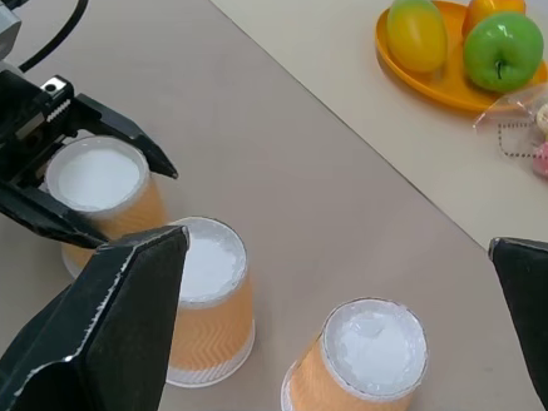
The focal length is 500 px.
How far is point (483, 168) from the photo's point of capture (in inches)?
17.56

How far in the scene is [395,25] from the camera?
20.07 inches

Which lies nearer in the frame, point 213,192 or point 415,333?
point 415,333

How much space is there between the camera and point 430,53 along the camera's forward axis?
19.52 inches

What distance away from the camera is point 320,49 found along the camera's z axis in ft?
1.755

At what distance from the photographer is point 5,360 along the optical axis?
60 millimetres

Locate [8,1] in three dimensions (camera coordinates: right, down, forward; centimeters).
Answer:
(-12.7, -9.8, 24.9)

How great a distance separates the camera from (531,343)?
8.6cm

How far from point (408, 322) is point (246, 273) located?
84 millimetres

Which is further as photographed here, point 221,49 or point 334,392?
point 221,49

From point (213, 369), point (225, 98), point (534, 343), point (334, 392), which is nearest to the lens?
point (534, 343)

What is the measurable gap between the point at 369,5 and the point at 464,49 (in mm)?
152

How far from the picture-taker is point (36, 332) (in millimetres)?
63

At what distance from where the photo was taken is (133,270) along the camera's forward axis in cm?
7.4

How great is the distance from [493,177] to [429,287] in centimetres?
14.6

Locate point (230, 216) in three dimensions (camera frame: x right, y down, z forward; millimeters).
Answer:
(-32, 8, 378)

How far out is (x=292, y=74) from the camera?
1.644 ft

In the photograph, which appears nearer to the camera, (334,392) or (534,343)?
(534,343)

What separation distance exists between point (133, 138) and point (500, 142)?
348 millimetres

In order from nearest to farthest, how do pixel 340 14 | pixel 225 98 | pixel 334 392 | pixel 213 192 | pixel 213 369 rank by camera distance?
pixel 334 392 → pixel 213 369 → pixel 213 192 → pixel 225 98 → pixel 340 14

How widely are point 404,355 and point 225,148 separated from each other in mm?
250

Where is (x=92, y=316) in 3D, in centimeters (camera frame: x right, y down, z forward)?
(-2.3, 1.4, 6.5)

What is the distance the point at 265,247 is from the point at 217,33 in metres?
0.275
